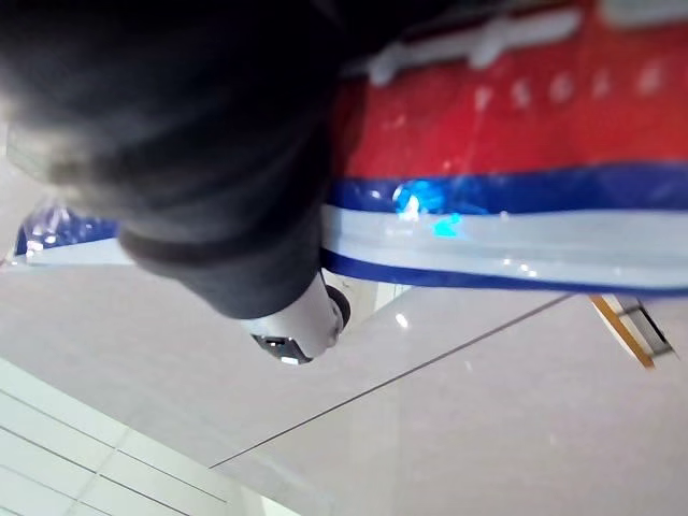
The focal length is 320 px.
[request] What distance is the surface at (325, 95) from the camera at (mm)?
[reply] about 53 mm
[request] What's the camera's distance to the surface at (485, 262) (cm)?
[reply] about 6.1 cm
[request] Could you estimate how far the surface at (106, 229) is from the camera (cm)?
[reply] about 9.3 cm
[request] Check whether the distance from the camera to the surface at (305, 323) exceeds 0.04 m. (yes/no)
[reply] yes
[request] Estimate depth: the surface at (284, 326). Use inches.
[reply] about 3.5 in
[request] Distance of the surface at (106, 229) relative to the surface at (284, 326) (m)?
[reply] about 0.058 m
